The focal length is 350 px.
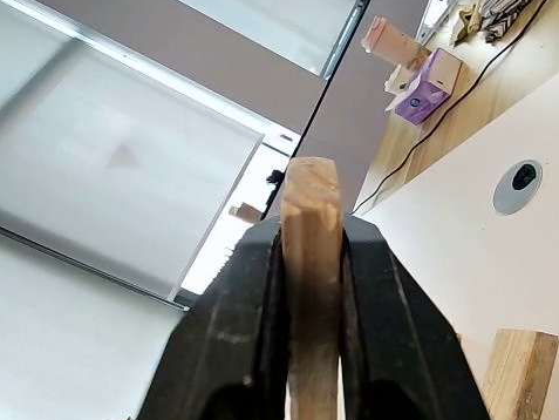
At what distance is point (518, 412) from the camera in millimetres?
207

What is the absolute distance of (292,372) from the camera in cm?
8.8

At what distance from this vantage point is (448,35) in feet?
2.69

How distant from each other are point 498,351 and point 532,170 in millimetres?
178

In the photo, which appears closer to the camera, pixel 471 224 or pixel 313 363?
pixel 313 363

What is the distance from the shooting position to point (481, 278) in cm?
32.1

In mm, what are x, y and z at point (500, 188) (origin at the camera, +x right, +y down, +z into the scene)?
(229, -22, 353)

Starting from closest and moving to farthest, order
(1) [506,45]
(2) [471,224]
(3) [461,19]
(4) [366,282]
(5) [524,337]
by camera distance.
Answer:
1. (4) [366,282]
2. (5) [524,337]
3. (2) [471,224]
4. (1) [506,45]
5. (3) [461,19]

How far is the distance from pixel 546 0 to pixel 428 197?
0.32m

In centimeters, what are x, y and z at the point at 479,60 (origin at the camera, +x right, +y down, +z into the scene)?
(34.9, -26.1, 59.9)

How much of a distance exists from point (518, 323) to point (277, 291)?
0.881ft

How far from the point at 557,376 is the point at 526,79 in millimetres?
380

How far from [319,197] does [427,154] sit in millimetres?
623

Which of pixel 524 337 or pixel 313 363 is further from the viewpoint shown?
pixel 524 337

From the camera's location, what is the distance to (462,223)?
15.53 inches

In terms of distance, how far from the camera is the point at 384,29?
0.90 meters

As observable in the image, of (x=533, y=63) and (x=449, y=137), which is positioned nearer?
(x=533, y=63)

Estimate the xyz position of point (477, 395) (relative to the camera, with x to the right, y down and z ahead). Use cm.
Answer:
(2.9, 2.8, 5.1)

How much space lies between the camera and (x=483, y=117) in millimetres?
500

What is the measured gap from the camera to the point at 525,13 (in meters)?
0.51

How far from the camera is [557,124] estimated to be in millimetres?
315

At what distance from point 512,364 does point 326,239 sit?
0.23 metres

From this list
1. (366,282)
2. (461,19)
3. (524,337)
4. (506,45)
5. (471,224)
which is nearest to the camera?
(366,282)
